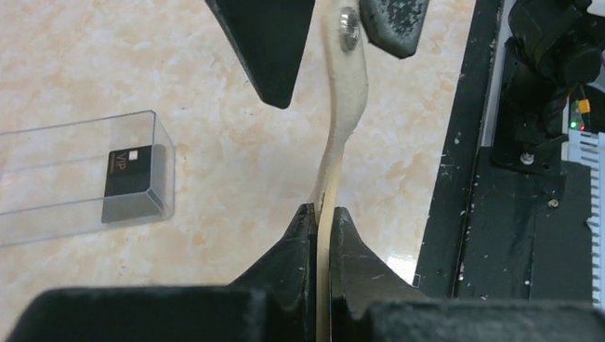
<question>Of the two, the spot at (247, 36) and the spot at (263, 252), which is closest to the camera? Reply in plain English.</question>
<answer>Closer: the spot at (247, 36)</answer>
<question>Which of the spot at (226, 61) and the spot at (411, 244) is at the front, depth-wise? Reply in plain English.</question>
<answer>The spot at (411, 244), it seems.</answer>
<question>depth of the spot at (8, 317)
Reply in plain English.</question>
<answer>About 14.9 inches from the camera.</answer>
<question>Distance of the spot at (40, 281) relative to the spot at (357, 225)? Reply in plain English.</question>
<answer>Best guess: 12.1 inches.</answer>
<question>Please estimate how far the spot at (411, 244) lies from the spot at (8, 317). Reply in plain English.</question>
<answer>Somewhere around 14.9 inches.</answer>
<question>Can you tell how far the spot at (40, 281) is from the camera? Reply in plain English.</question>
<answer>Roughly 15.5 inches from the viewpoint.</answer>
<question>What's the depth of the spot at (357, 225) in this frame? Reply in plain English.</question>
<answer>It's 15.6 inches away.</answer>
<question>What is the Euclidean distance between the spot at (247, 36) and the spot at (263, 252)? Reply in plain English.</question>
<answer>approx 10.5 inches</answer>
